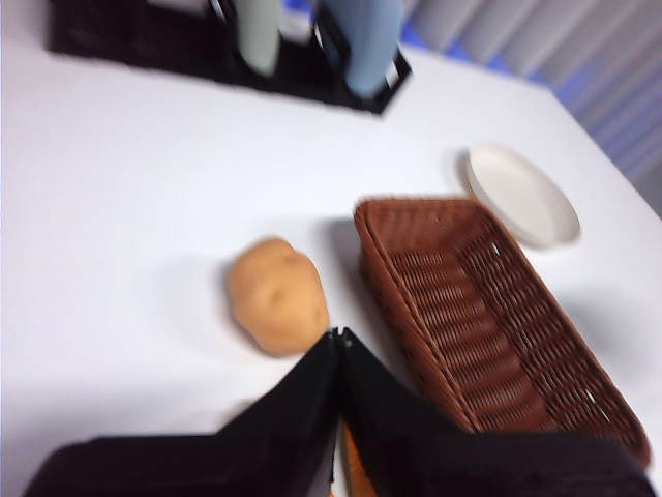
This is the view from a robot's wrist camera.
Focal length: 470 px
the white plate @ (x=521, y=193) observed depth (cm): 72.2
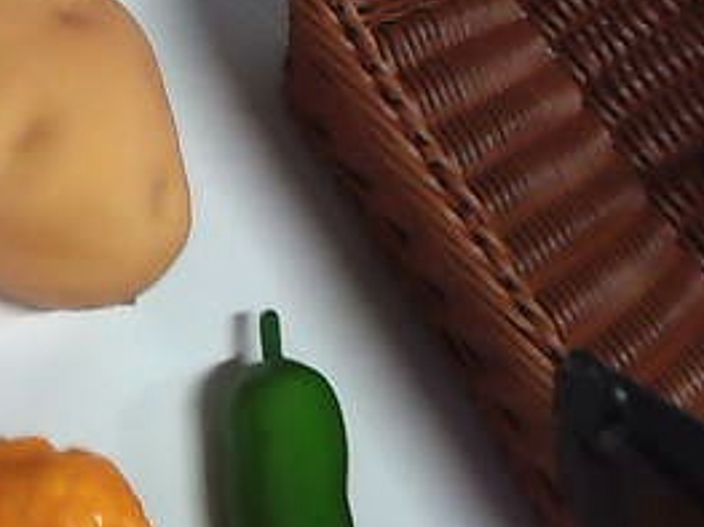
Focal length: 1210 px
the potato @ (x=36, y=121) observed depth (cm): 26.2
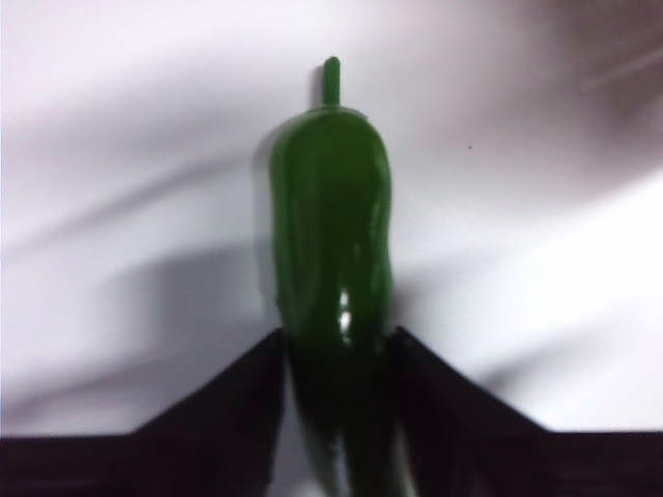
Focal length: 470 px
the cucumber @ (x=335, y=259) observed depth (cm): 11.5
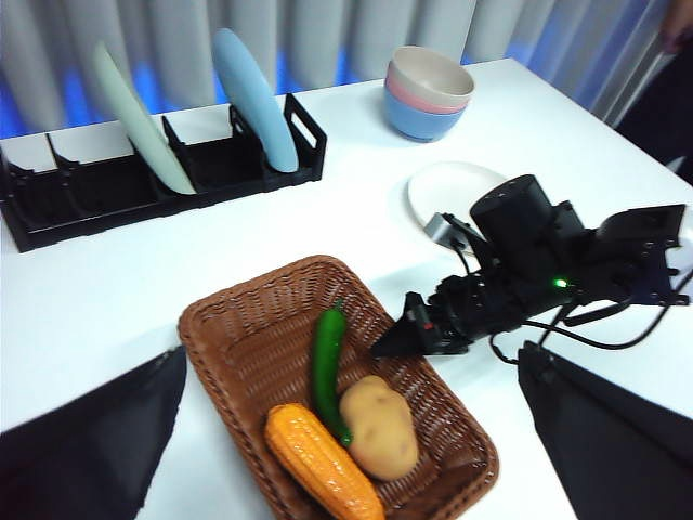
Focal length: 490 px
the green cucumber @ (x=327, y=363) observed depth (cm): 51.0
